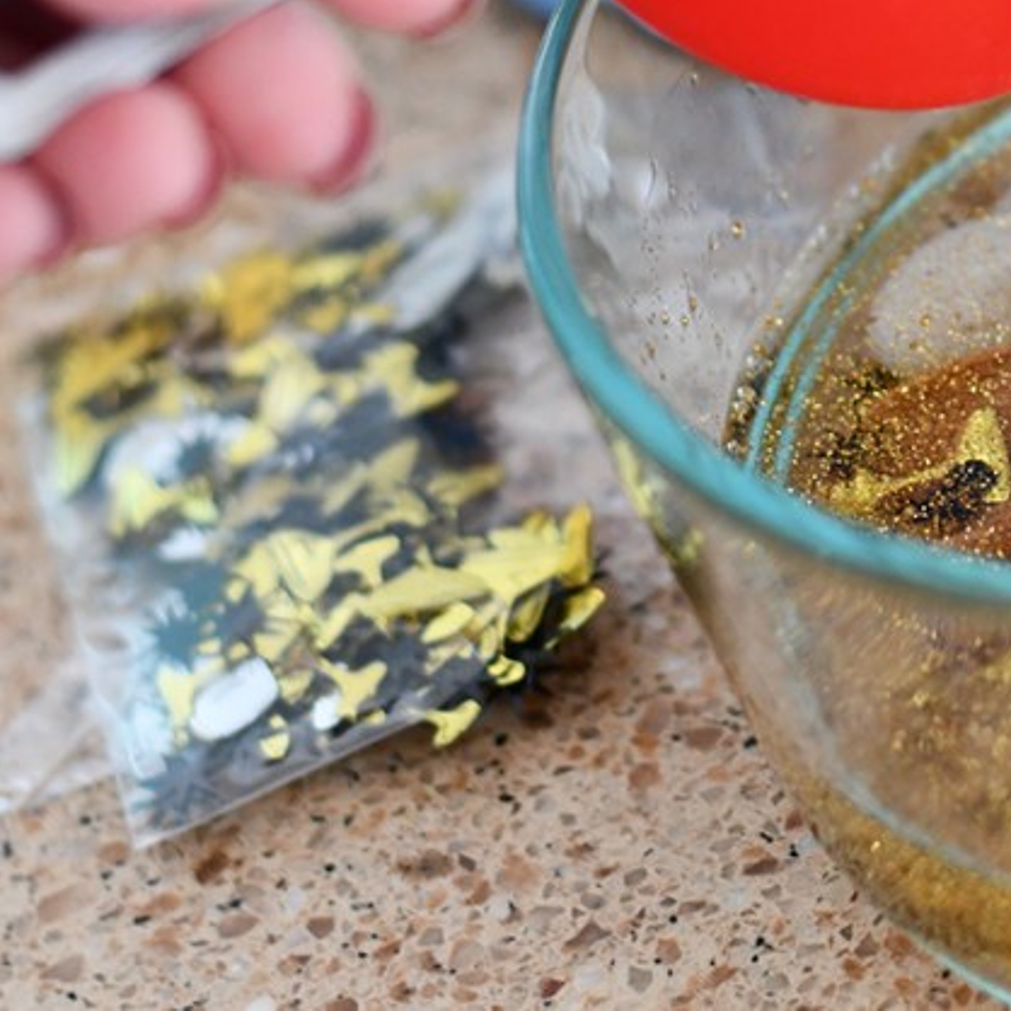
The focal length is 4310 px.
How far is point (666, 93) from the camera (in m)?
0.426
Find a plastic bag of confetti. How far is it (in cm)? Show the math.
Pixel: (301, 509)
Opposite edges: (146, 840), (443, 197)
Apparent size = √((443 - 146)² + (840 - 197)²) = 708 px
Physical size ≈ 7.5 cm
Depth = focal length · physical size / apparent size = 4310 · 7.5 / 708 = 45.7 cm
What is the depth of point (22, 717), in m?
0.446
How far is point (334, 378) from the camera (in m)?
0.474
